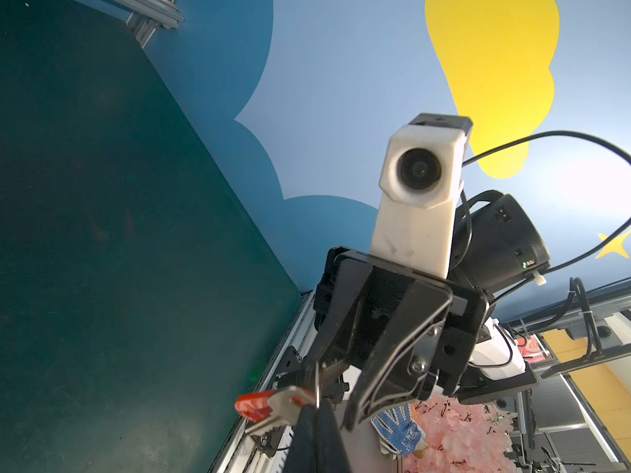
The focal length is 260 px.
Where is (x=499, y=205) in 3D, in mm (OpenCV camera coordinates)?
(151, -22, 220)

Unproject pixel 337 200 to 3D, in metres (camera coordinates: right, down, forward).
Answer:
(0.055, -0.078, 0.660)

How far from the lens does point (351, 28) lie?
1.799 feet

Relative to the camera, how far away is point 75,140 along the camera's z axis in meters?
0.396

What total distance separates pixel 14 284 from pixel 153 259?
0.152 meters

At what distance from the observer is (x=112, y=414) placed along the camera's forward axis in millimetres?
283

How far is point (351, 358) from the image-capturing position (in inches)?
5.57

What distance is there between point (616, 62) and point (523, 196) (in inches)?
8.83

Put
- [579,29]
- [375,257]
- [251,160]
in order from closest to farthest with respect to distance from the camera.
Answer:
[375,257] < [579,29] < [251,160]

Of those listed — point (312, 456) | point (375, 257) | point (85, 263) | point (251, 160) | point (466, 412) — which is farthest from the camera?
point (466, 412)

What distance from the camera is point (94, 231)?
1.175 feet

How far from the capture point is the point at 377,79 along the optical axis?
56.2 centimetres

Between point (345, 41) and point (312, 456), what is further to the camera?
point (345, 41)

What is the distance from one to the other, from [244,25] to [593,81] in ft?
2.144

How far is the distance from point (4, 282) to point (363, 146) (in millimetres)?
589

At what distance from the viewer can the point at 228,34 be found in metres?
0.605

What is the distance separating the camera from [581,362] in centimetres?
45.0

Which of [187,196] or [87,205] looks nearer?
[87,205]

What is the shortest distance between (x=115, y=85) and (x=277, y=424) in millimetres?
635

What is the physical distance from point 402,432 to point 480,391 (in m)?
0.439

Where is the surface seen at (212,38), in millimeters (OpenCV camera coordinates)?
(-223, -396, 613)

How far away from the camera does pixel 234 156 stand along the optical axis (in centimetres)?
67.0
